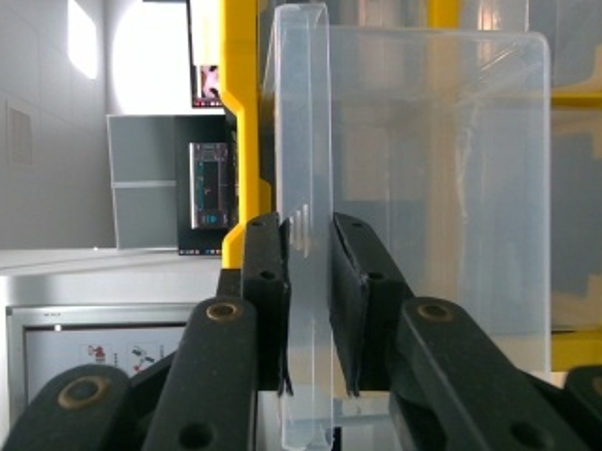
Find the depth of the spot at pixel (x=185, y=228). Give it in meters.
1.774 meters, roughly.
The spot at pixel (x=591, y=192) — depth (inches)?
Maybe 8.6 inches.
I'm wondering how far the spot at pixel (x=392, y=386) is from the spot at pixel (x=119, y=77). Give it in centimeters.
Approximately 436.6 centimeters.
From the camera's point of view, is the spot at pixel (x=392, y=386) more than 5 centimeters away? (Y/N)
Y
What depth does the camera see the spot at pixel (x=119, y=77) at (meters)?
3.792 meters.
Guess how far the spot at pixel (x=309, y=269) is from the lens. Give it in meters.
Roughly 0.089 meters from the viewpoint.
